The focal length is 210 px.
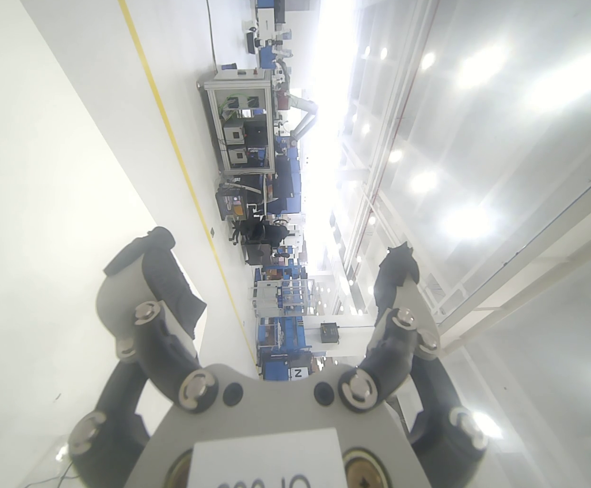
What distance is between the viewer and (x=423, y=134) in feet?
14.95

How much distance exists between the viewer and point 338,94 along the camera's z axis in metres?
5.93

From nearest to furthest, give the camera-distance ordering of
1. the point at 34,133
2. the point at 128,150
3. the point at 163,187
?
the point at 34,133 → the point at 128,150 → the point at 163,187

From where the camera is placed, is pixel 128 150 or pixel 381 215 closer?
pixel 128 150

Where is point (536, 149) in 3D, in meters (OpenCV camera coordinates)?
(3.082, -1.211, 2.890)

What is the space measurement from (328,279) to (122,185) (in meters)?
7.04

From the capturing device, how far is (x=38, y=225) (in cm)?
27.4

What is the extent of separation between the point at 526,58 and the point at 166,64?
14.094ft

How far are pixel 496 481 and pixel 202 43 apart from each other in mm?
8185

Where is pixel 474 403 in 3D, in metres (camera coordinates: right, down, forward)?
(3.447, 3.078, 4.322)

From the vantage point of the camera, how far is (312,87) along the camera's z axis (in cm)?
572.9

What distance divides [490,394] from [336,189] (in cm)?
577.0

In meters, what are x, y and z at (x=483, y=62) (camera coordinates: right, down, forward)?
(2.809, -2.715, 3.322)

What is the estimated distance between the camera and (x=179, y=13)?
214.7 cm

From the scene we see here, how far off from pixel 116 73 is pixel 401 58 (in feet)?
17.61

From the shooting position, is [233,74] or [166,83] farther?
[233,74]

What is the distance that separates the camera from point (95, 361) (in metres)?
0.36

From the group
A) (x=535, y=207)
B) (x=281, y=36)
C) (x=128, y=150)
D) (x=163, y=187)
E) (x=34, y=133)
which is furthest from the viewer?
(x=281, y=36)

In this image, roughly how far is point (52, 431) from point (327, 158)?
22.198 ft

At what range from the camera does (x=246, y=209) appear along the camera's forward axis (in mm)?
3440

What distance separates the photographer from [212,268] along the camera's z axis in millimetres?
2876

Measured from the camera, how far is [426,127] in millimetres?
4454

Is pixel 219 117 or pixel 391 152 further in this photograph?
pixel 391 152
